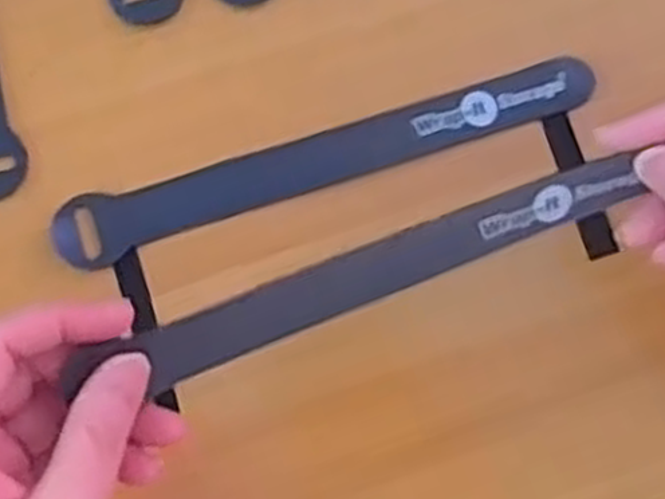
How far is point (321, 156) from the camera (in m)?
0.36
